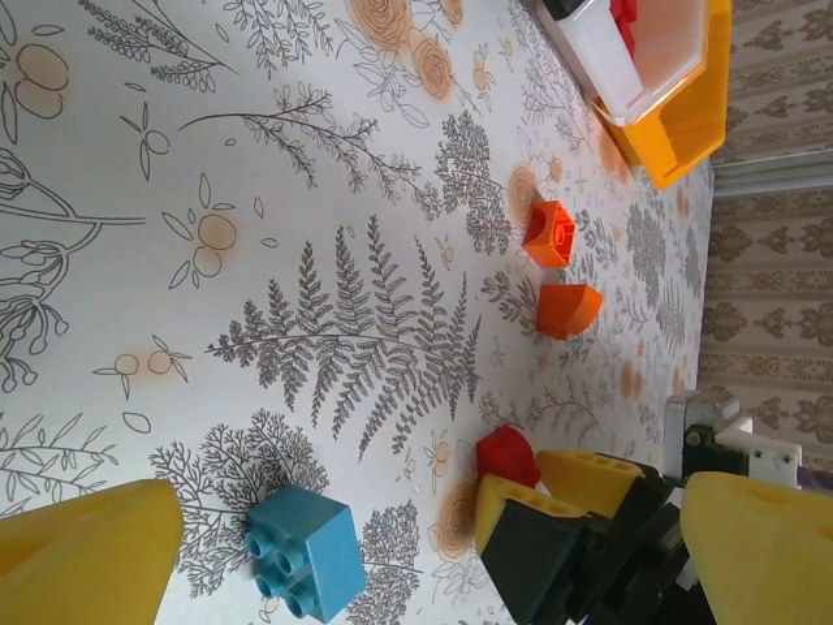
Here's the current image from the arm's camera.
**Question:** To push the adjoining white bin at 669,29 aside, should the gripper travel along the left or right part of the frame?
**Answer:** right

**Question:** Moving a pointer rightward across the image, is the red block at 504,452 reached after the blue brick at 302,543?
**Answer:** yes

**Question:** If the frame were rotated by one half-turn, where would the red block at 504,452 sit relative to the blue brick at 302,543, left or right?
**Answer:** left

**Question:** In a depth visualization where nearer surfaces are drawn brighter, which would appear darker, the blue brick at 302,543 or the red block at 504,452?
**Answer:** the red block

